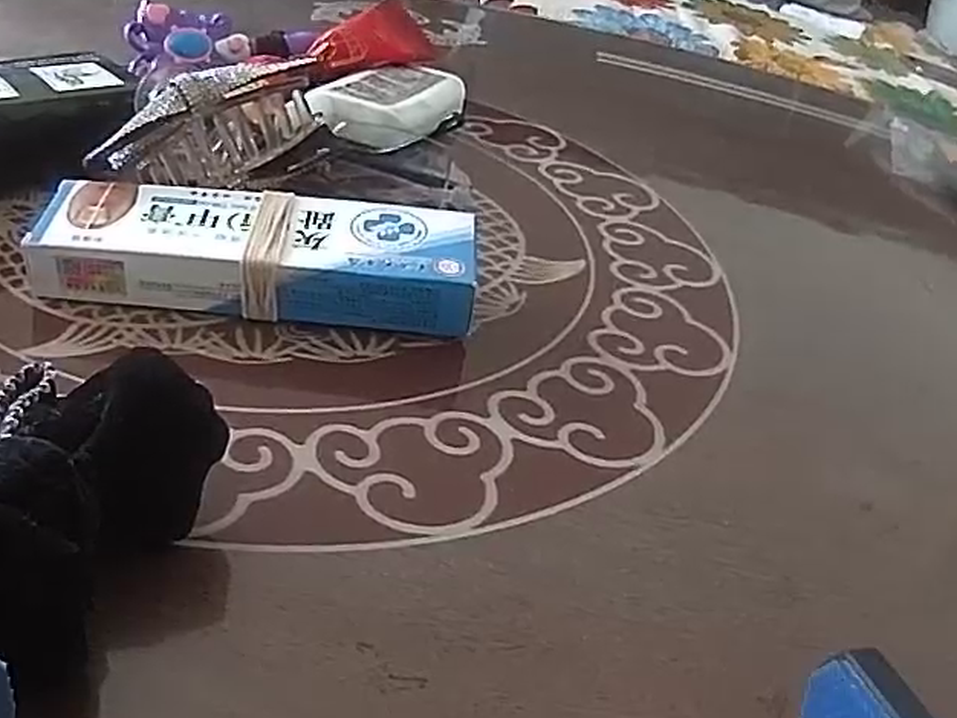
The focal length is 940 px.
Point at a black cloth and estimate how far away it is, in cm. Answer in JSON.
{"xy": [100, 474], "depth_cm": 19.1}
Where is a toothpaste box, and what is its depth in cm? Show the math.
Pixel: (381, 266)
Endpoints: (27, 232), (476, 276)
Apparent size = √((476 − 27)² + (276 − 232)²) = 451 px
True size ≈ 14.3 cm
Depth = focal length × true size ÷ apparent size = 940 × 14.3 ÷ 451 = 29.8 cm
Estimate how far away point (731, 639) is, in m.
0.215
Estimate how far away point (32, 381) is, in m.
0.225
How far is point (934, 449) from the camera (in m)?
0.286
